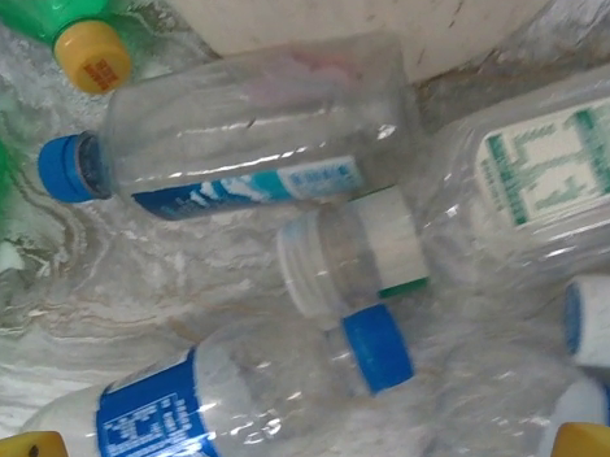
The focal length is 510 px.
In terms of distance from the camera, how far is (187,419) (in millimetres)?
166

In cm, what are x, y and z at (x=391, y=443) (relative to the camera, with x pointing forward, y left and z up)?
(20.2, -3.5, -8.8)

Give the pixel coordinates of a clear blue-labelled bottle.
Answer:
(188, 436)

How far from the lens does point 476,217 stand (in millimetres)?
160

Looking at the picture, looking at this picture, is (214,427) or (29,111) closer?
(214,427)

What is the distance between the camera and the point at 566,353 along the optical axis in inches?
7.12

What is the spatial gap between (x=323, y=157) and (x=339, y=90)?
0.081 ft

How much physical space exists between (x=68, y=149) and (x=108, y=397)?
4.39 inches

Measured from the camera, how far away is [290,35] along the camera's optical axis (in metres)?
0.192

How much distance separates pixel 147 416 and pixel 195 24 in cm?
15.6

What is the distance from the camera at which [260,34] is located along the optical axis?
19.7 centimetres

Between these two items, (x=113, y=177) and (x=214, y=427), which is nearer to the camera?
(x=214, y=427)

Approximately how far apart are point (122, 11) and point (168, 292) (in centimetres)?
16.0

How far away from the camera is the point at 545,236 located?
0.154 m

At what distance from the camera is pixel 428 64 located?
0.716ft

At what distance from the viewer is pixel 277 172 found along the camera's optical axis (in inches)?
7.48

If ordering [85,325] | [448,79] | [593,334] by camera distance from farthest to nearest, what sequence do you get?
[85,325] → [448,79] → [593,334]

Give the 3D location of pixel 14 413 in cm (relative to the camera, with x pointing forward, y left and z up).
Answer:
(25.0, 14.7, -9.4)
